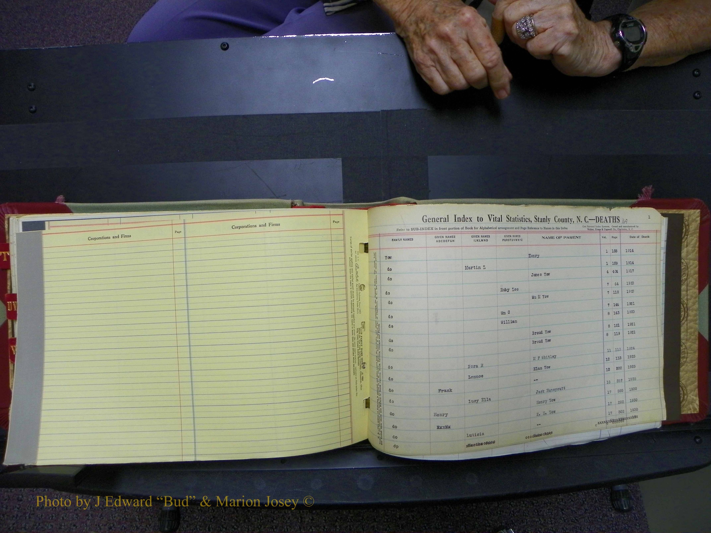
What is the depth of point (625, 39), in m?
0.56
